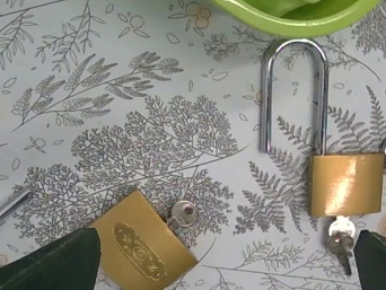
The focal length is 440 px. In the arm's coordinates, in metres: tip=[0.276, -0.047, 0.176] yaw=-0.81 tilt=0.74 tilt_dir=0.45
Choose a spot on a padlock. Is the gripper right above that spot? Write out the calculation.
Padlock: at (348, 184)
Going straight down, the gripper lands at: (167, 171)
Offset right in the image: about 0.126 m
Offset up in the image: about -0.011 m
Image right, in the arm's axes = (cos(yaw), sin(yaw)) = (cos(-0.81), sin(-0.81)) = (0.689, -0.724)
Image up, in the arm's axes = (-sin(yaw), cos(yaw)) = (0.724, 0.689)
Move = offset right * image right + offset up * image up = 0.126 * (0.689, -0.724) + (-0.011) * (0.724, 0.689) = (0.079, -0.099) m
Target = tip + move = (0.276, -0.047) + (0.079, -0.099) = (0.355, -0.146) m
Length of the move = sqrt(0.079^2 + (-0.099)^2) = 0.127 m
Lined up (within 0.02 m)? 0.127 >= 0.02, so no
